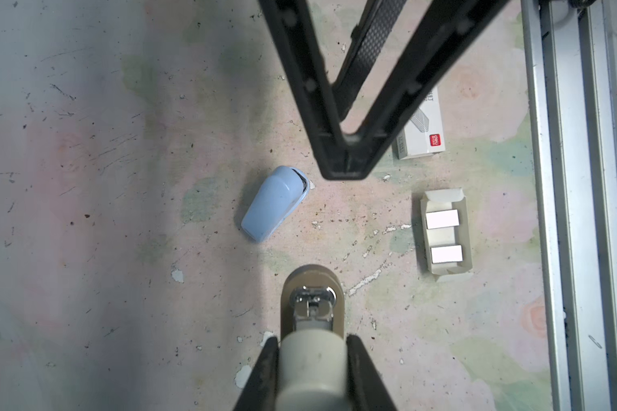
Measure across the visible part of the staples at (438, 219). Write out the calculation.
Real size ~ 2.6 cm
Edge pixels: (426, 221), (458, 217)
Size in the image = sqrt((458 - 426)**2 + (221 - 217)**2) = 32 px
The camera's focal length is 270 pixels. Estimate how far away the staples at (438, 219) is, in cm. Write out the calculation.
Depth = focal length * real size / size in the image = 270 * 2.6 / 32 = 21.9 cm
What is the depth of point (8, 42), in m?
0.250
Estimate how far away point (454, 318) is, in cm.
22.4
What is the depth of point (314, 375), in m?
0.070
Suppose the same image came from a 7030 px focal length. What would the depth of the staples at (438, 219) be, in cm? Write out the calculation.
Depth = focal length * real size / size in the image = 7030 * 2.6 / 32 = 571.2 cm
